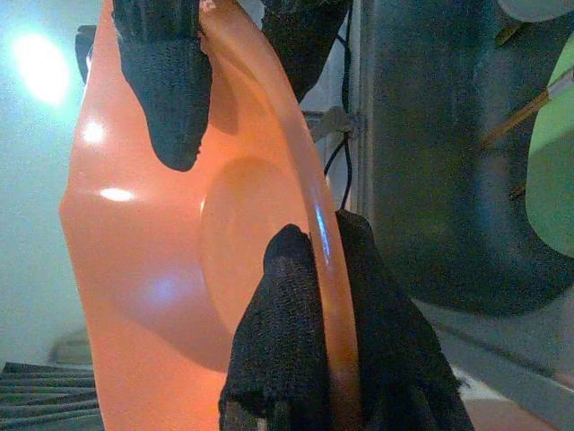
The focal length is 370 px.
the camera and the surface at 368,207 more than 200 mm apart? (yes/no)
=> yes
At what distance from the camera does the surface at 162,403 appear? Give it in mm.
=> That's 201 mm.
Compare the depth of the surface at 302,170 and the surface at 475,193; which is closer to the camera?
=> The closer one is the surface at 302,170.
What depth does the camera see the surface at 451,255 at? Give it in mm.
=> 419 mm or so.
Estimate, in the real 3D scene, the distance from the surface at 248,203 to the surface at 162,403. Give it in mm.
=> Close to 125 mm.
